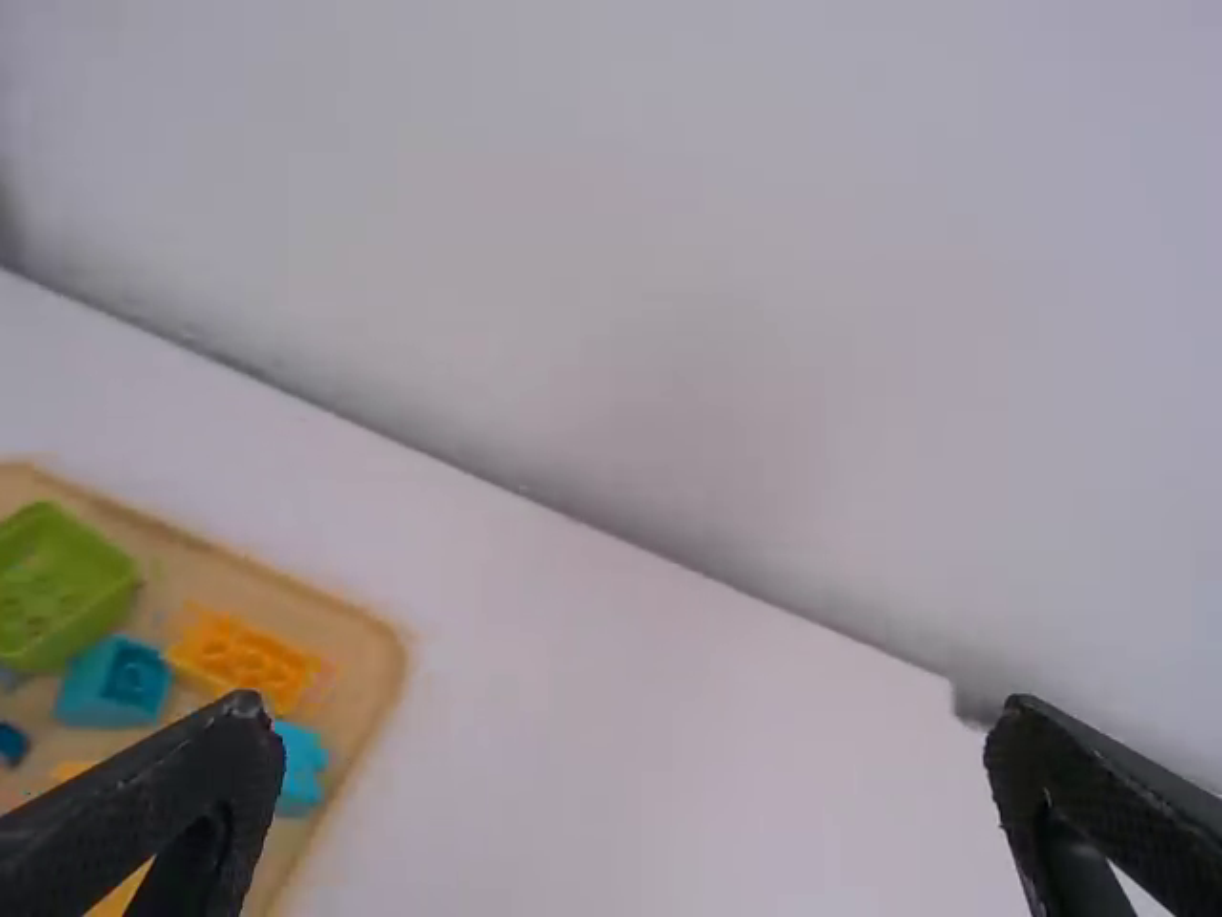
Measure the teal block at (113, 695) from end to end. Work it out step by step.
Physical size ≈ 4.0 cm
Edge pixels: (105, 729), (128, 638)
Apparent size = √((128 - 105)² + (729 - 638)²) = 94 px
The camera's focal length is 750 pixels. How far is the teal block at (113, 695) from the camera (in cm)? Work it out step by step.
Depth = focal length · physical size / apparent size = 750 · 4.0 / 94 = 31.9 cm
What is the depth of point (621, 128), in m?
0.374
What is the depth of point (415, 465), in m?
0.500
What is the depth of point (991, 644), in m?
0.518
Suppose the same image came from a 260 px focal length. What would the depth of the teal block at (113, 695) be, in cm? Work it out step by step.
Depth = focal length · physical size / apparent size = 260 · 4.0 / 94 = 11.1 cm
